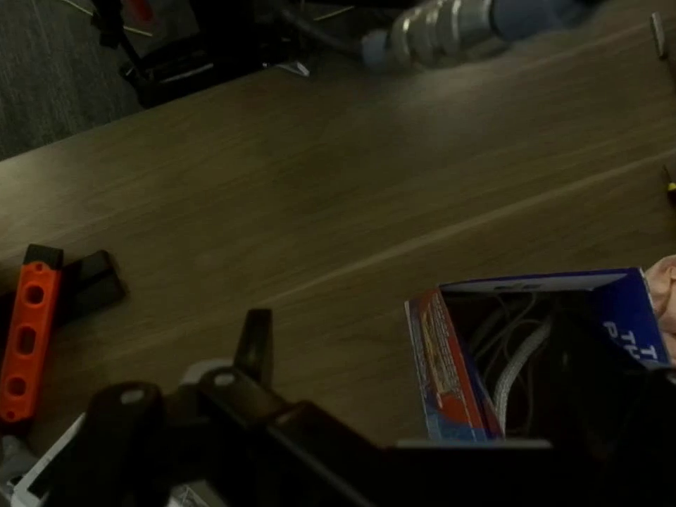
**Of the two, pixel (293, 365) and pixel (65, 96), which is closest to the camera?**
pixel (293, 365)

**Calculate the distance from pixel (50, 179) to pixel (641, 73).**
0.794 m

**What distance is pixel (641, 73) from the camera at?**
0.716 m

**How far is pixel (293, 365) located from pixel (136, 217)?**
0.275 m

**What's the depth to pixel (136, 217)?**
0.651 m

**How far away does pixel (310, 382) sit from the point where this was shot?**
0.637 m

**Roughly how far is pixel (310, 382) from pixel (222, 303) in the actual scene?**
0.148 m

